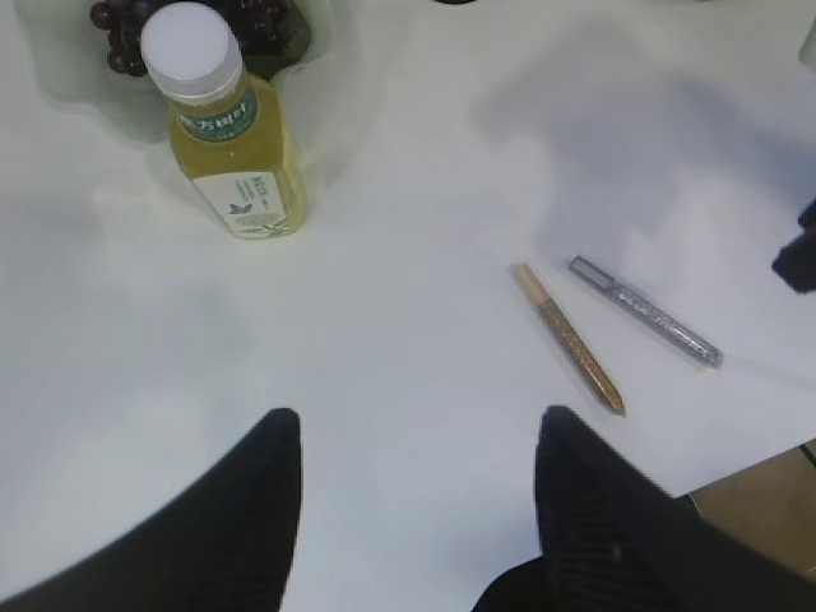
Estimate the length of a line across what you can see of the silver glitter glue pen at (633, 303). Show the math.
Real size ≈ 12.8 cm
Opposite edges: (573, 261), (720, 363)
Size in the image = √((720 − 573)² + (363 − 261)²) = 179 px
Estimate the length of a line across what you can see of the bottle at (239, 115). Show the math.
Real size ≈ 5.9 cm
Opposite edges: (170, 137), (278, 103)
Size in the image = √((278 − 170)² + (137 − 103)²) = 113 px
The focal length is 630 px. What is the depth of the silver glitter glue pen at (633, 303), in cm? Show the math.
Distance = focal length × real size ÷ size in the image = 630 × 12.8 ÷ 179 = 45.1 cm
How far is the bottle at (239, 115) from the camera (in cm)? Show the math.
Distance = focal length × real size ÷ size in the image = 630 × 5.9 ÷ 113 = 32.9 cm
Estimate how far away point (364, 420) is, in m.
0.441
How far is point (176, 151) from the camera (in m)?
0.335
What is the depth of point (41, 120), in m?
0.474
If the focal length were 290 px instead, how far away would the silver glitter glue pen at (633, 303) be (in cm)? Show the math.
Distance = focal length × real size ÷ size in the image = 290 × 12.8 ÷ 179 = 20.7 cm
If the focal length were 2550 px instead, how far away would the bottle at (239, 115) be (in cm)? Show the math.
Distance = focal length × real size ÷ size in the image = 2550 × 5.9 ÷ 113 = 133.1 cm
